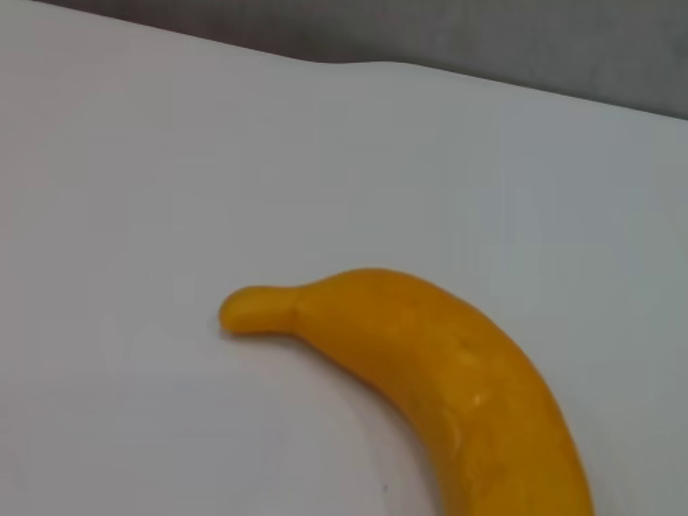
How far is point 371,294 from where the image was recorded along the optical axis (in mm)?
296

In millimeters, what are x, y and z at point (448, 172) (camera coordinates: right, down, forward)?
(52, -43, 411)

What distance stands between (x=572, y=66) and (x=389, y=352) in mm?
254

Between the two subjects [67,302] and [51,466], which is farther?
[67,302]

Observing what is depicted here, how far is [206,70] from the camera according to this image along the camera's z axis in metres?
0.454

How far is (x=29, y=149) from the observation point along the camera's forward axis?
1.252 ft

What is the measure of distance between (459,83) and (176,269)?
0.221 m

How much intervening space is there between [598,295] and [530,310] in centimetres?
3.5

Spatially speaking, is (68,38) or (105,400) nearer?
(105,400)

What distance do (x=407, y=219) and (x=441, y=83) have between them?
0.423 ft

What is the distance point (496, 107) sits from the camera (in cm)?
46.3

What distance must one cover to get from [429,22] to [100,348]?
0.886 feet

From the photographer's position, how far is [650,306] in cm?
35.8

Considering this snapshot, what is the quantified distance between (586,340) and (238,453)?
0.151 m

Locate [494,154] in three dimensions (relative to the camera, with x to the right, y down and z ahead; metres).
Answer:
(0.078, -0.054, 0.428)

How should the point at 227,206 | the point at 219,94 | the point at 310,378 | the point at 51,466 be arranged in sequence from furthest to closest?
the point at 219,94 → the point at 227,206 → the point at 310,378 → the point at 51,466

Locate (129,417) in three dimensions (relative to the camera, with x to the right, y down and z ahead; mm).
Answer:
(-73, 54, 283)

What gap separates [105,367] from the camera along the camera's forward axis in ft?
0.977

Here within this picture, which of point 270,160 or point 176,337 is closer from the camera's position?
point 176,337

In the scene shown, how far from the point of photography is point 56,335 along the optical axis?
305 millimetres

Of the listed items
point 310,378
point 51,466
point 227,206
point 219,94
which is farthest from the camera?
point 219,94

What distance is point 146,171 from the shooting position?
38.1 cm

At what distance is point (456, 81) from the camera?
47.9cm
